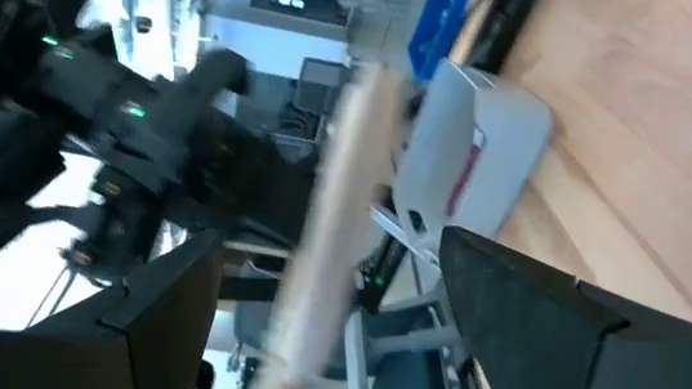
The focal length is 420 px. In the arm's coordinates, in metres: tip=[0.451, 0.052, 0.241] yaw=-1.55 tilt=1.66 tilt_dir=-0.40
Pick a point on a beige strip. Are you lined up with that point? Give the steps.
Beige strip: pixel (334, 235)
Spot straight below the gripper: right of the picture
Offset right in the picture ≈ 0.001 m
Offset up in the picture ≈ 0.026 m
Picture right, in the arm's axes = (cos(yaw), sin(yaw)) = (cos(-1.55), sin(-1.55)) = (0.021, -1.000)
Picture up, in the arm's axes = (-sin(yaw), cos(yaw)) = (1.000, 0.021)
Move = offset right × picture right + offset up × picture up = 0.001 × (0.021, -1.000) + 0.026 × (1.000, 0.021) = (0.026, 0.000) m
Goal = tip + move = (0.451, 0.052) + (0.026, 0.000) = (0.477, 0.052) m
Length of the move = √(0.026² + 0.000²) = 0.026 m
Lined up (within 0.02 m)? 0.026 ≥ 0.02, so no
